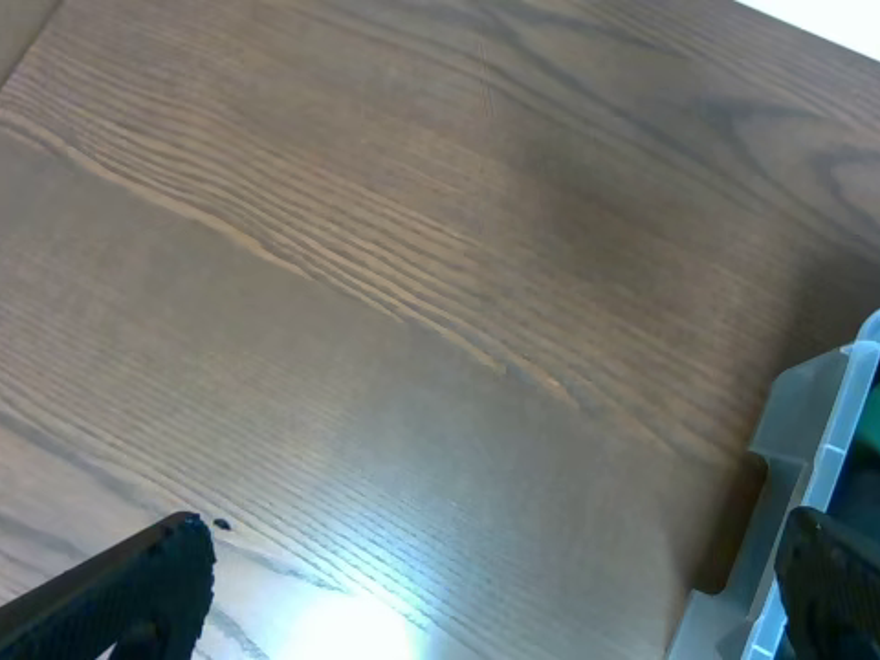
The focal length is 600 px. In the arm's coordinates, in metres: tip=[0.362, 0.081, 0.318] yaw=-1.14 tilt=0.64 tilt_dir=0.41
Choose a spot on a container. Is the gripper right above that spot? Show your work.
Container: pixel (827, 391)
Where the gripper would land: (471, 466)
Gap right in the picture ≈ 0.191 m
Gap up in the picture ≈ 0.044 m
Picture right, in the arm's axes = (cos(yaw), sin(yaw)) = (cos(-1.14), sin(-1.14)) = (0.418, -0.909)
Picture up, in the arm's axes = (-sin(yaw), cos(yaw)) = (0.909, 0.418)
Move = gap right * picture right + gap up * picture up = 0.191 * (0.418, -0.909) + 0.044 * (0.909, 0.418) = (0.120, -0.155) m
New position = tip + move = (0.362, 0.081) + (0.120, -0.155) = (0.482, -0.074) m
Distance to move = sqrt(0.120^2 + (-0.155)^2) = 0.196 m
Lined up (within 0.02 m)? 0.196 >= 0.02, so no
